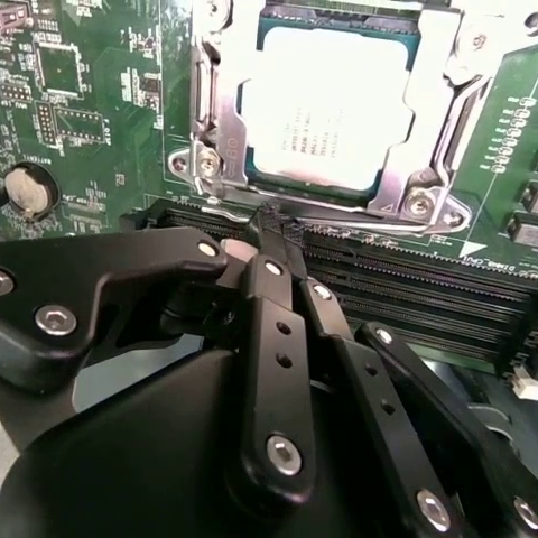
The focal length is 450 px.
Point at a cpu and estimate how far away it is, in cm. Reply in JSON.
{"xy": [328, 107], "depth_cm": 12.6}
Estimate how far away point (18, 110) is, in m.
0.17
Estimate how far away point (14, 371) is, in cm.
6.6
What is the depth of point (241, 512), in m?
0.06
